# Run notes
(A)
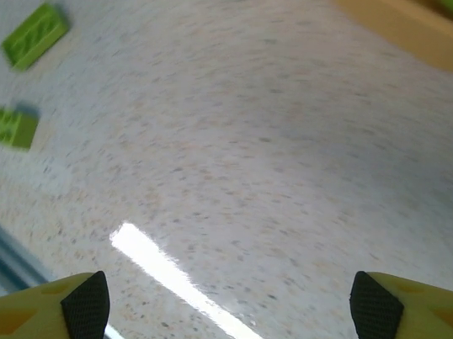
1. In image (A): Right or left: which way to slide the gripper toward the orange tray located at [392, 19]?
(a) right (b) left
a
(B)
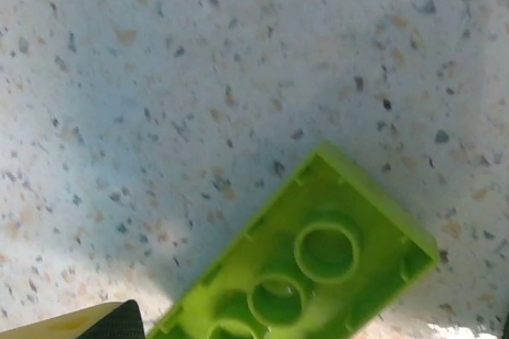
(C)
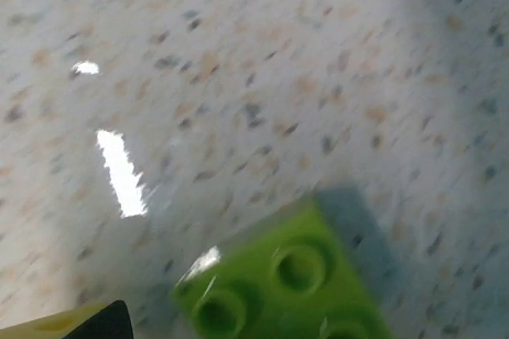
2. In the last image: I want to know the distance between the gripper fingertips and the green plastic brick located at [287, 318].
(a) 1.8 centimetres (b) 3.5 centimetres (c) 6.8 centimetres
a
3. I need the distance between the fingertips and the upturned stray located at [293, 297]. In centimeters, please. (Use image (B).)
0.9 centimetres
